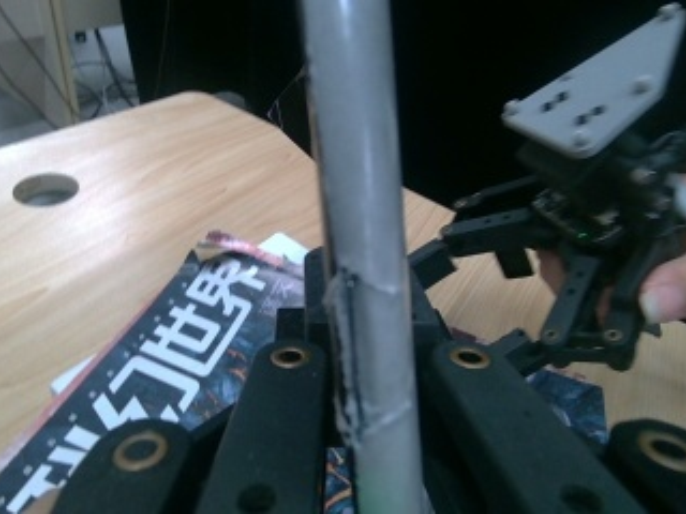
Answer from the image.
Input: Tell me how far into the scene point (x=144, y=395) sits, measured from the camera. A rough figure will do. Use a full sentence.
Output: Relative to the camera, point (x=144, y=395) sits at a depth of 0.22m.
Input: Work out how far the magazine at (x=189, y=343) is from the camera's viewpoint. A rough figure will do. Use a full sentence.
Output: From the look of it, the magazine at (x=189, y=343) is 0.25m from the camera.
Input: Depth of point (x=239, y=290) from the viewer? A rough figure will do. Use a full sentence.
Output: Relative to the camera, point (x=239, y=290) sits at a depth of 0.28m.
Input: Where along the depth axis is point (x=284, y=273), counting from the camera? A rough figure will do. Use a full sentence.
Output: The camera is separated from point (x=284, y=273) by 0.29m.
Input: How far is point (x=1, y=138) from me, looking through this camera? A rough figure will do. Use a full sentence.
Output: The camera sees point (x=1, y=138) at a depth of 1.39m.
